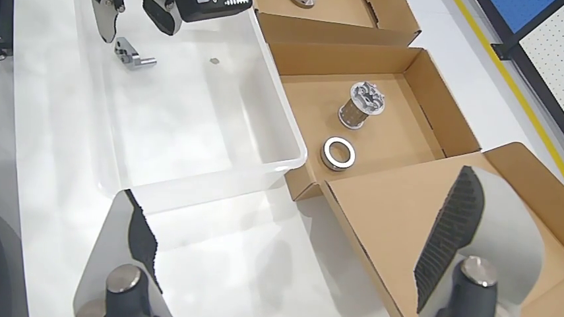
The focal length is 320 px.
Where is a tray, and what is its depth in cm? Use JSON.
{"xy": [199, 127], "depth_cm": 40.2}
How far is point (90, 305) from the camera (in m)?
0.08
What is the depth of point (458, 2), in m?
2.15
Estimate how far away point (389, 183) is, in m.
0.39
